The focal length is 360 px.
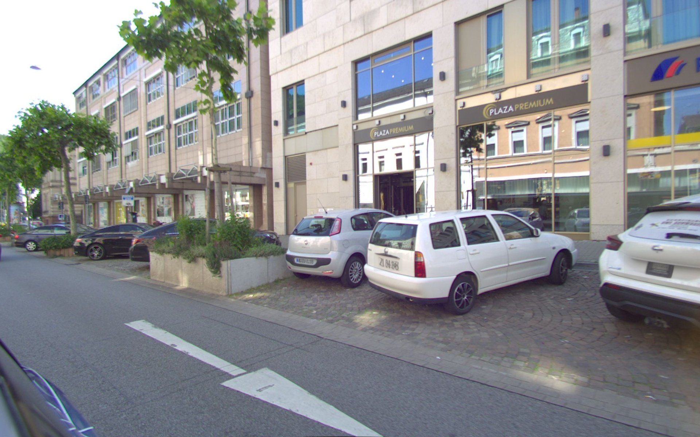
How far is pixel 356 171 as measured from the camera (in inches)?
654

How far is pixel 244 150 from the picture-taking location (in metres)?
21.5

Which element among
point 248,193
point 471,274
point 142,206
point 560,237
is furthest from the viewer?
point 142,206

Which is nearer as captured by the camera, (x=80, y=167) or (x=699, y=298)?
(x=699, y=298)

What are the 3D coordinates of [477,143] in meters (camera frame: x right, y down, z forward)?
(8.11, -4.39, 22.27)

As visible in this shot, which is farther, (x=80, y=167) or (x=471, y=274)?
(x=80, y=167)

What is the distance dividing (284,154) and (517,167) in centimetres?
2424

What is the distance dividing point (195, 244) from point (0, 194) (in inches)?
1759

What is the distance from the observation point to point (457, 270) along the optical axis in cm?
511

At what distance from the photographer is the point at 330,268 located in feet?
22.4

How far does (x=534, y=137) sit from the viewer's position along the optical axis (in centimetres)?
3327

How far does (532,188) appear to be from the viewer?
34288 millimetres

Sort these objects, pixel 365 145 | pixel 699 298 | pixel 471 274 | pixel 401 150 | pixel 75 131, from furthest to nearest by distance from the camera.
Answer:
pixel 401 150
pixel 75 131
pixel 365 145
pixel 471 274
pixel 699 298

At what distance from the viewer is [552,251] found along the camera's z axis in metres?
6.16

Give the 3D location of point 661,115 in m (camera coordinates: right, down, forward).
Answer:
(10.12, -3.17, 11.62)

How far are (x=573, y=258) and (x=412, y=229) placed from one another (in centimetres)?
335

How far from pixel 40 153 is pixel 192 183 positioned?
7.46 meters

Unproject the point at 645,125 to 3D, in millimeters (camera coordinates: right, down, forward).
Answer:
(10544, -3129, 12738)

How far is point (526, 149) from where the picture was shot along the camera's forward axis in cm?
3372

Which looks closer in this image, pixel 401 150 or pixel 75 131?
pixel 75 131

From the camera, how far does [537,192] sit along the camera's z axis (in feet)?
108

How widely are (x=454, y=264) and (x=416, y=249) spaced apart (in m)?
0.61

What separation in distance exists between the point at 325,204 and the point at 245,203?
8016 millimetres
